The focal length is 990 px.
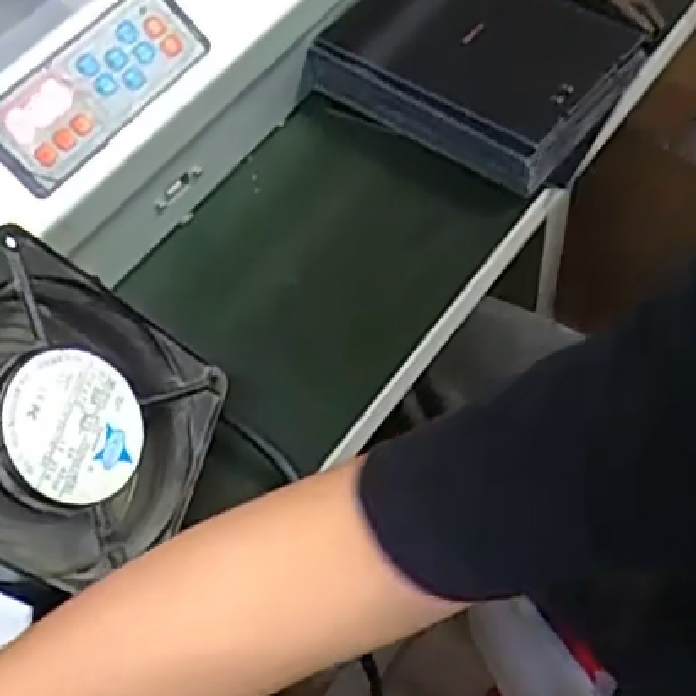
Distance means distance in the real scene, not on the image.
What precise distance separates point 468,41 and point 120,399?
27.3 cm

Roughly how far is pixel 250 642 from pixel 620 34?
383 mm

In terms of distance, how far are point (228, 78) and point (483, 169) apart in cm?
13.6

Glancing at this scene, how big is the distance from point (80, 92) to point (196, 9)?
0.07 m

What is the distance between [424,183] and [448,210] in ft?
0.09

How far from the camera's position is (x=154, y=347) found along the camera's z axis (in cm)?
42.6

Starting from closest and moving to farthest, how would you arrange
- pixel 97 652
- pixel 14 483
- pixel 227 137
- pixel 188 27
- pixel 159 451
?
pixel 97 652
pixel 14 483
pixel 159 451
pixel 188 27
pixel 227 137

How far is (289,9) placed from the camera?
1.619 ft

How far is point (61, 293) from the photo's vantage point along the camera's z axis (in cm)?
40.3

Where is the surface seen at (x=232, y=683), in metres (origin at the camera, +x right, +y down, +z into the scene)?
(-0.038, 0.110, 0.322)

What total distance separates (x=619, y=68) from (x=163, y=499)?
1.031ft

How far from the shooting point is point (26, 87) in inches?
16.78

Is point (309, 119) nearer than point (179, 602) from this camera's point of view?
No

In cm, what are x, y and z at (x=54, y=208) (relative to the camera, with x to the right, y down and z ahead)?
(-12.8, -6.1, 43.5)

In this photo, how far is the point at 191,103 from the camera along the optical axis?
47.4 cm

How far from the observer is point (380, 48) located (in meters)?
0.55

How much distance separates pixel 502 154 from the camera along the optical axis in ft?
1.64

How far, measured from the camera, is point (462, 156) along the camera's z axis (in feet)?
1.71

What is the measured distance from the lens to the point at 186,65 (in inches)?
18.34

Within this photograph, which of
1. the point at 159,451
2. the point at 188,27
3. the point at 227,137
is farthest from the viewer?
the point at 227,137

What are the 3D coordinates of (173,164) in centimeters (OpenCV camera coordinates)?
(-8.7, -9.1, 49.9)

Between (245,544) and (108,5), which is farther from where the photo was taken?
(108,5)
